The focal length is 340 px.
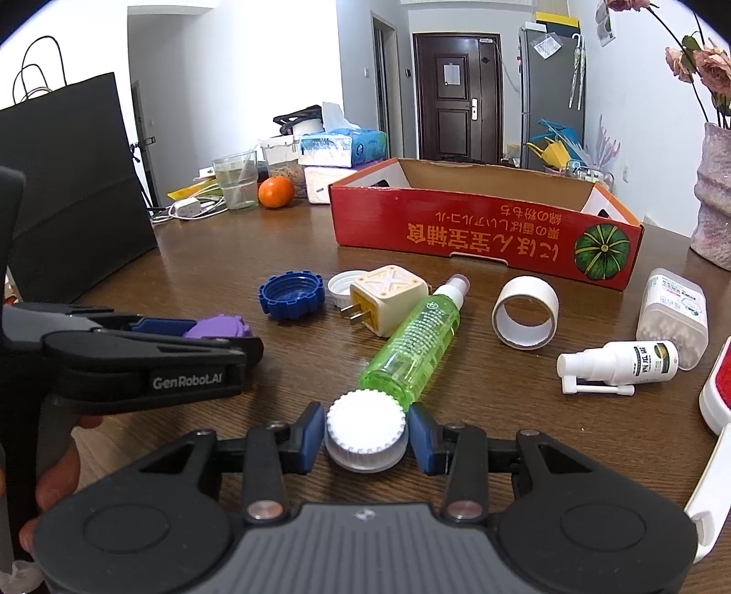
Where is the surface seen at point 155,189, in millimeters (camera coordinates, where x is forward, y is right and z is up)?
(3545, -2772, 1835)

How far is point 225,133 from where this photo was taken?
9.111 ft

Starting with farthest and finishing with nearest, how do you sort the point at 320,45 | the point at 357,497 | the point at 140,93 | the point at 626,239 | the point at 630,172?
the point at 140,93, the point at 320,45, the point at 630,172, the point at 626,239, the point at 357,497

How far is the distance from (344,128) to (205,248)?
303mm

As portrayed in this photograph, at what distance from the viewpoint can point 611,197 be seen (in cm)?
31.9

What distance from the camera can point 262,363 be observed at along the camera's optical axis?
0.224 metres

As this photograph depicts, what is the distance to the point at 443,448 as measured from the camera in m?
0.095

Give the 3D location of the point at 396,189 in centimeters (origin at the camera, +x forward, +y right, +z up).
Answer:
(31.1, 2.9, 13.7)

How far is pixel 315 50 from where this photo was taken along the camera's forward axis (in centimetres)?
205.1

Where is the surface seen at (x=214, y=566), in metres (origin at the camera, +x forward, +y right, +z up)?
(0.040, -0.024, -0.037)

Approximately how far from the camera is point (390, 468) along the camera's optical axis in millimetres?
152

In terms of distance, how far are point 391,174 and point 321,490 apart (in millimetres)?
449

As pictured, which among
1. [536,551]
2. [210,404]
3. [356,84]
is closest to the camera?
[536,551]

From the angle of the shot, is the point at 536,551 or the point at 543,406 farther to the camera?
the point at 543,406

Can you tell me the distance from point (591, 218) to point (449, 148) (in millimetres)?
4612

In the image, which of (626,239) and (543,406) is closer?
(543,406)

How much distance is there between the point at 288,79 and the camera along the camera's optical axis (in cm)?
227.2

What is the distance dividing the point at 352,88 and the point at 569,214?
2.921 m

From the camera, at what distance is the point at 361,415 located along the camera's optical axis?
0.448 ft

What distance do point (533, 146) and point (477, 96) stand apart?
6.815 ft

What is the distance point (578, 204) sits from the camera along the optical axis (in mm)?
417

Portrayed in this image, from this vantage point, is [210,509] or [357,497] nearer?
[210,509]

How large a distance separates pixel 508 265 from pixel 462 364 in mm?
155
